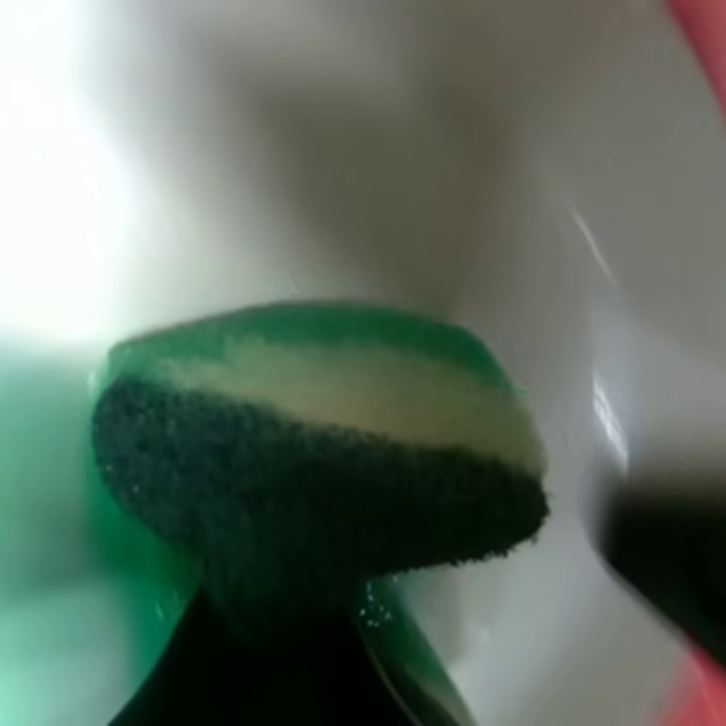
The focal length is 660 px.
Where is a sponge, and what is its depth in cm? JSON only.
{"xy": [319, 444], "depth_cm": 8.8}
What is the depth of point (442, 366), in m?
0.092
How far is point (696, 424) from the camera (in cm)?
11.9
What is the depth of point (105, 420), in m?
0.078
